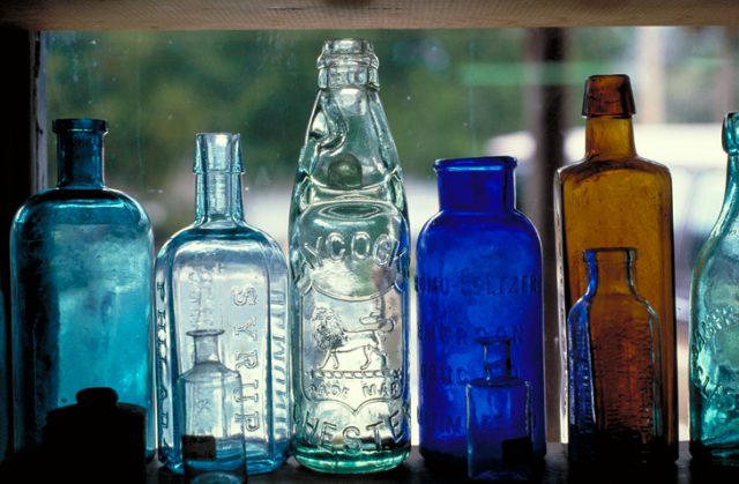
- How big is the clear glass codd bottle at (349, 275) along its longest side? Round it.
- It comes to about 23 centimeters.
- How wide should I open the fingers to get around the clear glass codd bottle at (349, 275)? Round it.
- 6 centimeters wide.
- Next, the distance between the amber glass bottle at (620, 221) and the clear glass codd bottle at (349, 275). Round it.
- Approximately 15 centimeters.
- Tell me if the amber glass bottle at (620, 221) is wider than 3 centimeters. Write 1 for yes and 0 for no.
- 1
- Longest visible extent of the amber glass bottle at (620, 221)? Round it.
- Estimated 21 centimeters.
